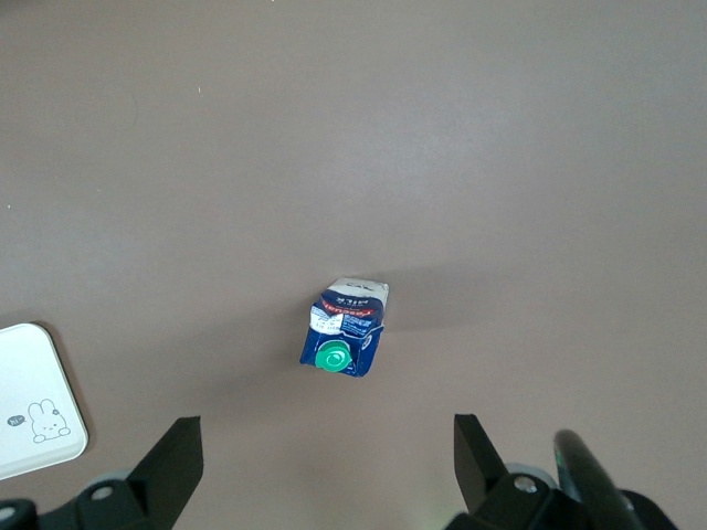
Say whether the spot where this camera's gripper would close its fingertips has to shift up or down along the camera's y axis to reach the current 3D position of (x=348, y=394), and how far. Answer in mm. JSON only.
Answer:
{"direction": "down", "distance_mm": 131}

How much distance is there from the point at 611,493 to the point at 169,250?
24.22 inches

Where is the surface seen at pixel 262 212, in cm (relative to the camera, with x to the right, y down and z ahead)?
(-13.3, -7.7, 60.8)

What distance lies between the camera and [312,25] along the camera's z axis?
575mm

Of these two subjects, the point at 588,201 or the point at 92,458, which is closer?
the point at 588,201

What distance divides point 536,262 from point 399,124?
10.80 inches

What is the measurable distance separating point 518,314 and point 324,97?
411 millimetres

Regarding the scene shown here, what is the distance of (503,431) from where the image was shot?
0.638 metres

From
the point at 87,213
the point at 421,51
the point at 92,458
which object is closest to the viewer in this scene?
the point at 421,51

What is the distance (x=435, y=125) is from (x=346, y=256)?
8.67 inches

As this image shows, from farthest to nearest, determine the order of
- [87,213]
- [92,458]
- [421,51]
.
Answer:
1. [92,458]
2. [87,213]
3. [421,51]

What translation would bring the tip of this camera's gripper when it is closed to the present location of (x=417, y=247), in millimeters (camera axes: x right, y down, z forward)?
(97, -87, 445)

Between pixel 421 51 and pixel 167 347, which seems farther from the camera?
pixel 167 347

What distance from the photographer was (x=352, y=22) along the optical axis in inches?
22.57

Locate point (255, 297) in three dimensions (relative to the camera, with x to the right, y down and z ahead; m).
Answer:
(-0.146, 0.045, 0.623)

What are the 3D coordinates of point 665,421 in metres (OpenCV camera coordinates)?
(0.461, 0.230, 0.631)

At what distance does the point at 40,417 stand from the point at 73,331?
0.145 m

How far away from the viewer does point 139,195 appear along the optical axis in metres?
0.609

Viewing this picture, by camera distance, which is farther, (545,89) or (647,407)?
(647,407)

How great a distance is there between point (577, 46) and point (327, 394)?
0.598m

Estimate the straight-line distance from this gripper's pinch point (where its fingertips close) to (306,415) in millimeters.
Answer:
511

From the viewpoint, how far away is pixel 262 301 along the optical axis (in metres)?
0.623

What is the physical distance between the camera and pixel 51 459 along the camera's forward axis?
0.653 meters

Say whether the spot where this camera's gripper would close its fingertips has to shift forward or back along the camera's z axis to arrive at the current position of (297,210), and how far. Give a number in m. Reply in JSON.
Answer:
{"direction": "forward", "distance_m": 0.443}

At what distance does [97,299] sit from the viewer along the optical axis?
62.9 cm

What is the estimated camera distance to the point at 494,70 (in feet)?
1.891

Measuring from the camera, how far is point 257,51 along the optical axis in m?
0.581
